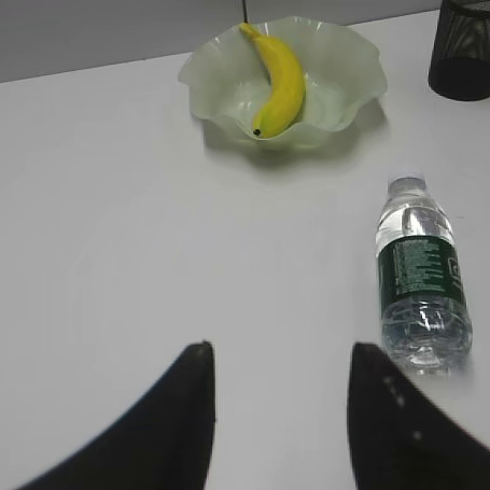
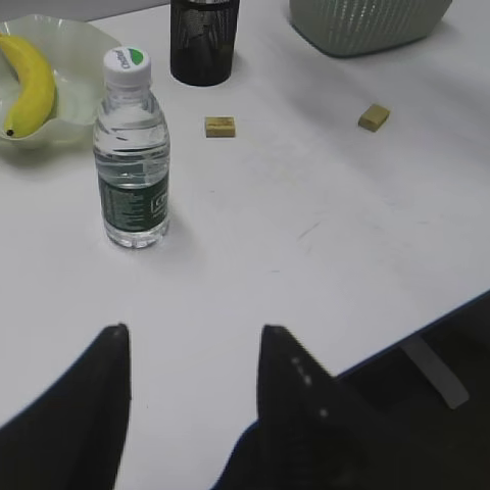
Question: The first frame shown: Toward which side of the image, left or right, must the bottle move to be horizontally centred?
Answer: Left.

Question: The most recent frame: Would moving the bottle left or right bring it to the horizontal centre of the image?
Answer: Right.

